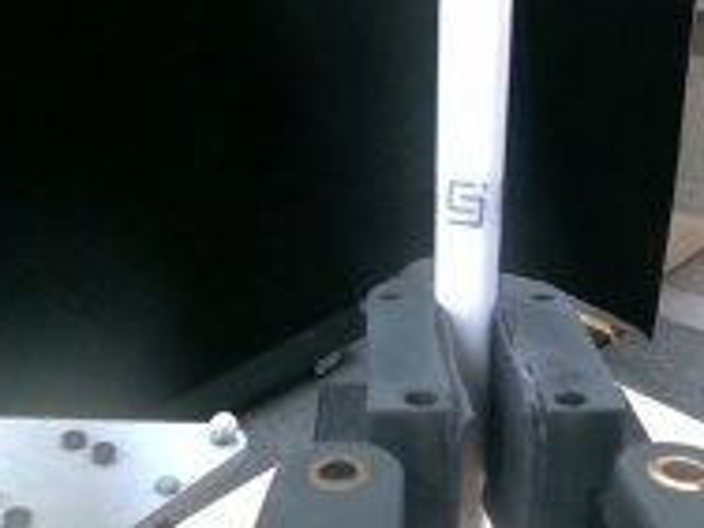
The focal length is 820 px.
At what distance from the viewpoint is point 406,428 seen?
7.7 cm

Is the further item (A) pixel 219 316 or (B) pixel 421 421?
(A) pixel 219 316

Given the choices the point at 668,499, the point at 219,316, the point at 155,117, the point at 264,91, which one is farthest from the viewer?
the point at 219,316

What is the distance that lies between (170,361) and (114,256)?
0.244 m

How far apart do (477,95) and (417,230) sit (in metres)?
1.700

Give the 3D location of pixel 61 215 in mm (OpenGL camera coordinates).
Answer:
(-453, 75, -1298)

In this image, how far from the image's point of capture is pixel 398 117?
163.7 centimetres

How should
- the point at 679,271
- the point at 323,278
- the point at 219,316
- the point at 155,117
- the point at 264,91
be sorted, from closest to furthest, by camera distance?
the point at 155,117 < the point at 264,91 < the point at 219,316 < the point at 323,278 < the point at 679,271

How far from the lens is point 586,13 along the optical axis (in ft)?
4.411

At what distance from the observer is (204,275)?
4.914 ft

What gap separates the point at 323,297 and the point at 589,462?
1.619 meters

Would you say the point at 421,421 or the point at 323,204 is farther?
the point at 323,204

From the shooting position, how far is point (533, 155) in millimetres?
1565

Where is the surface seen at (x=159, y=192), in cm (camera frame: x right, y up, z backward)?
(-32.2, 11.9, -138.8)

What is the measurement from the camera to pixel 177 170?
54.95 inches

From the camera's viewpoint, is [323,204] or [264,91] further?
[323,204]

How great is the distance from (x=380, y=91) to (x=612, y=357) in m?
0.741

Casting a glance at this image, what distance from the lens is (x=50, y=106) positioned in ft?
4.043

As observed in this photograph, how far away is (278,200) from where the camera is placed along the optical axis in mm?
1542

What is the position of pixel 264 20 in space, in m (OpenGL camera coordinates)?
(-0.146, 0.409, -1.390)

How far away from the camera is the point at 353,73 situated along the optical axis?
1537 mm

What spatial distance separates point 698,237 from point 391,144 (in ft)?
2.992

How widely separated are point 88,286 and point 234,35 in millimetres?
480
